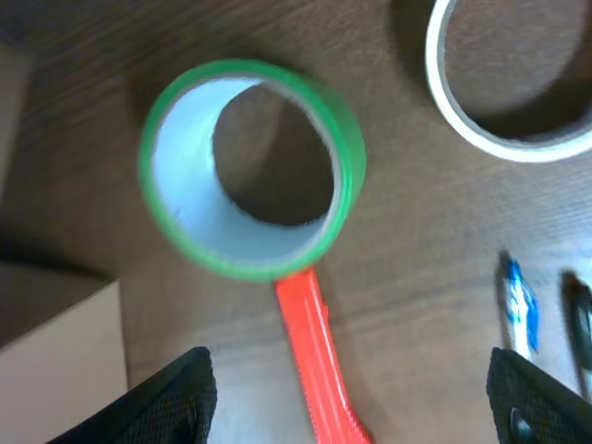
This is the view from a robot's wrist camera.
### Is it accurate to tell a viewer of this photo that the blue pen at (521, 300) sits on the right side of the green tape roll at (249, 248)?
yes

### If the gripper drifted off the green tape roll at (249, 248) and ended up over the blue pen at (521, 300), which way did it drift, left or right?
right

